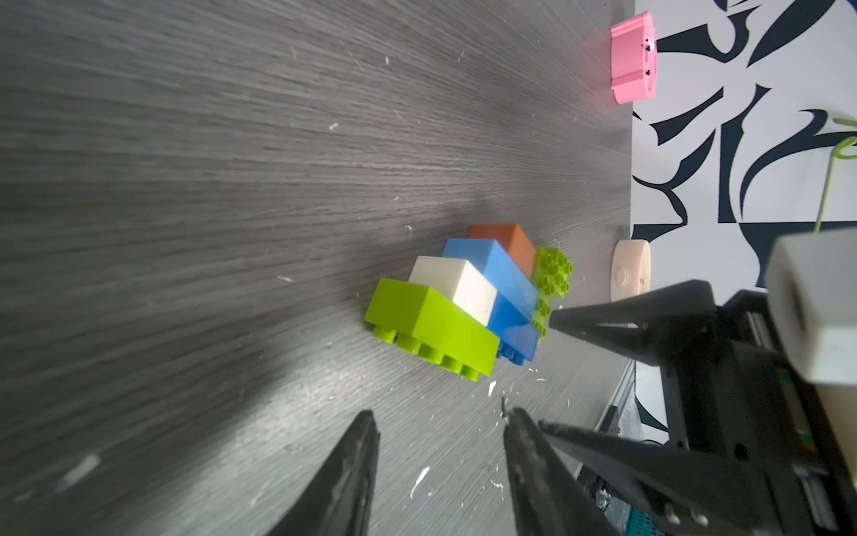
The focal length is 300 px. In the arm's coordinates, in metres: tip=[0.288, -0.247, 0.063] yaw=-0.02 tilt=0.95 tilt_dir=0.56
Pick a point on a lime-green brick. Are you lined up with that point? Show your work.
Lime-green brick: at (418, 320)
Spot straight below the gripper: (352, 385)
Offset right in the picture ≈ 0.004 m
Offset up in the picture ≈ 0.029 m
Picture right, in the arm's axes = (cos(yaw), sin(yaw)) = (cos(-0.02), sin(-0.02)) = (1.000, -0.020)
Picture up, in the arm's axes = (-sin(yaw), cos(yaw)) = (0.020, 1.000)
Move = offset right * picture right + offset up * picture up = 0.004 * (1.000, -0.020) + 0.029 * (0.020, 1.000) = (0.005, 0.029) m
New position = tip + move = (0.288, -0.247) + (0.005, 0.029) = (0.293, -0.218) m
Distance to move = sqrt(0.005^2 + 0.029^2) = 0.029 m
Lined up (within 0.02 m)? 0.029 >= 0.02, so no
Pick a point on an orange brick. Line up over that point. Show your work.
Orange brick: at (507, 233)
Spot straight below the gripper: (352, 385)
Offset right in the picture ≈ 0.077 m
Offset up in the picture ≈ 0.062 m
Picture right, in the arm's axes = (cos(yaw), sin(yaw)) = (cos(-0.02), sin(-0.02)) = (1.000, -0.020)
Picture up, in the arm's axes = (-sin(yaw), cos(yaw)) = (0.020, 1.000)
Move = offset right * picture right + offset up * picture up = 0.077 * (1.000, -0.020) + 0.062 * (0.020, 1.000) = (0.078, 0.060) m
New position = tip + move = (0.288, -0.247) + (0.078, 0.060) = (0.366, -0.187) m
Distance to move = sqrt(0.078^2 + 0.060^2) = 0.098 m
Already lined up (within 0.02 m)? 0.098 >= 0.02, so no
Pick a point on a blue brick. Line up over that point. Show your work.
Blue brick: at (486, 253)
Spot straight below the gripper: (352, 385)
Offset right in the picture ≈ 0.049 m
Offset up in the picture ≈ 0.051 m
Picture right, in the arm's axes = (cos(yaw), sin(yaw)) = (cos(-0.02), sin(-0.02)) = (1.000, -0.020)
Picture up, in the arm's axes = (-sin(yaw), cos(yaw)) = (0.020, 1.000)
Move = offset right * picture right + offset up * picture up = 0.049 * (1.000, -0.020) + 0.051 * (0.020, 1.000) = (0.050, 0.050) m
New position = tip + move = (0.288, -0.247) + (0.050, 0.050) = (0.338, -0.197) m
Distance to move = sqrt(0.050^2 + 0.050^2) = 0.071 m
Already lined up (within 0.02 m)? 0.071 >= 0.02, so no
